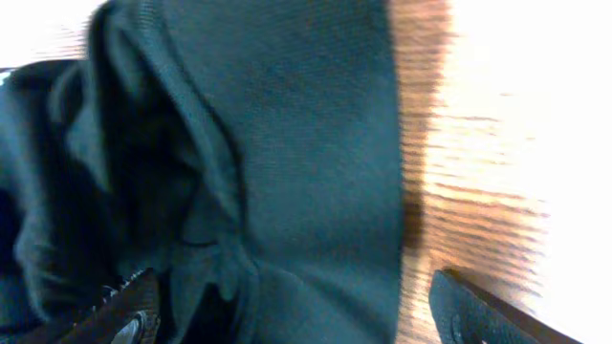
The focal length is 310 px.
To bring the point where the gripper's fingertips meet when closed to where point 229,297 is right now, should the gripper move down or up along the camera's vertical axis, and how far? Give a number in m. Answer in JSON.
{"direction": "down", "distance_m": 0.019}

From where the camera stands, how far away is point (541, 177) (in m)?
0.07

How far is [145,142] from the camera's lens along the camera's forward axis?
0.355 feet

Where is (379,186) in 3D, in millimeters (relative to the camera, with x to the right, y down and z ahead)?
(23, 5, 94)

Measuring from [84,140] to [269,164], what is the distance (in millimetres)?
62

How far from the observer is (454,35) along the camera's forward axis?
0.07m

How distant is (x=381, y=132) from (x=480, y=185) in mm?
30

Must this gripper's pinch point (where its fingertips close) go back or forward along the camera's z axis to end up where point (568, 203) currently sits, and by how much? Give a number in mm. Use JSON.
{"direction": "back", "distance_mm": 21}

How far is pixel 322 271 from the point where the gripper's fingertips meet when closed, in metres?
0.02

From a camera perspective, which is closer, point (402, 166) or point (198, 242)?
point (402, 166)

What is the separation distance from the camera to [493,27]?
0.07 m

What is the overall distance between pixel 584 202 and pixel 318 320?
91 mm

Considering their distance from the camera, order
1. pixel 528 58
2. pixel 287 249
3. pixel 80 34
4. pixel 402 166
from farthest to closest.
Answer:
1. pixel 80 34
2. pixel 287 249
3. pixel 402 166
4. pixel 528 58

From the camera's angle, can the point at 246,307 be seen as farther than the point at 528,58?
Yes

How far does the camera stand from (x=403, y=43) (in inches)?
3.15

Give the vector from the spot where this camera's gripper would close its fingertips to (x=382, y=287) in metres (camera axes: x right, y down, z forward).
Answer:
(0.027, 0.004, 0.009)

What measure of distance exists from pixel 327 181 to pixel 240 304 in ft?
0.23

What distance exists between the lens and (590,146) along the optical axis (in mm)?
68

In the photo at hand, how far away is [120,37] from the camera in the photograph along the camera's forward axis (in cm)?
9.0

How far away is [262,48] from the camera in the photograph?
86 millimetres

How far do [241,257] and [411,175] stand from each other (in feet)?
0.24

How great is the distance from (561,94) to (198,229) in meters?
0.12

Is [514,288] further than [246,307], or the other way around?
[246,307]

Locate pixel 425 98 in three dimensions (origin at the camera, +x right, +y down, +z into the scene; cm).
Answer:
(3.2, -1.9, 8.1)

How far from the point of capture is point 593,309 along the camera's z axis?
78mm

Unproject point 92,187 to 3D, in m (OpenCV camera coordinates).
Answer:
(-0.072, 0.006, 0.105)

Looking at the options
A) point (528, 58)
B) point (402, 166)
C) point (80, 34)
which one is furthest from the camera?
point (80, 34)
